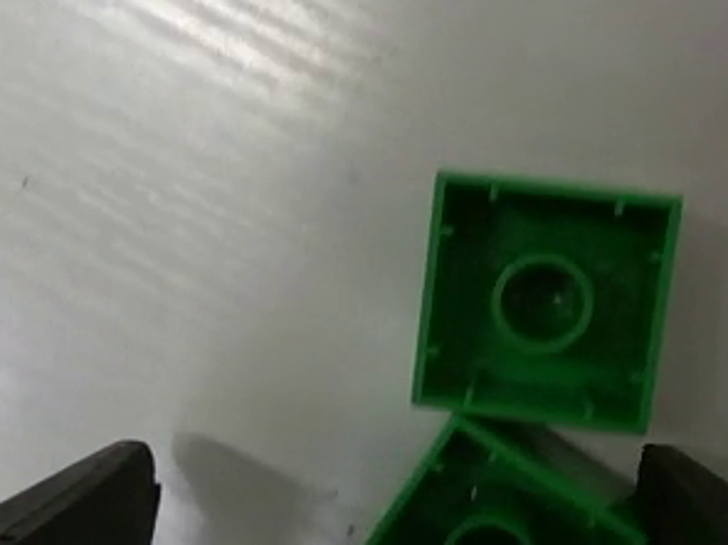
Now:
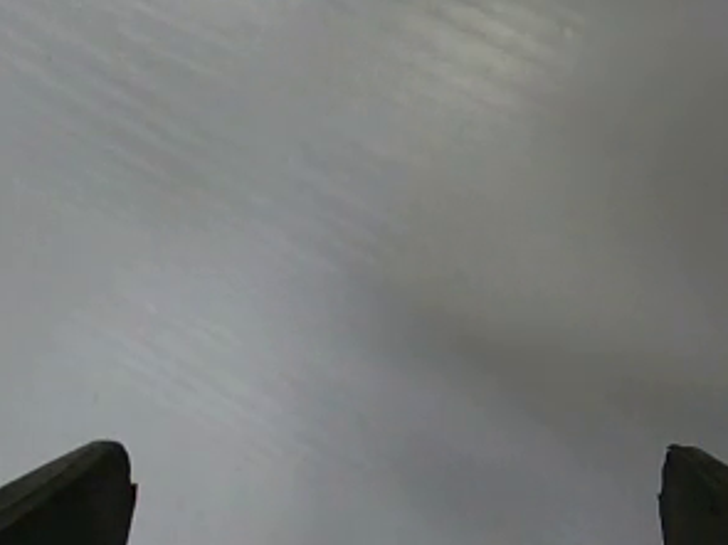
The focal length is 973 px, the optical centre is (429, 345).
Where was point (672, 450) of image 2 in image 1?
on the gripper
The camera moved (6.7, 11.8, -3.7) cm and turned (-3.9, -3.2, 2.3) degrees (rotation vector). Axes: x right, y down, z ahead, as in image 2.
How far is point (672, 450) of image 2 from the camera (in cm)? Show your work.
Same point in image 1: it moves with the camera, so can't triangulate
Estimated depth ≈ 15.9 cm
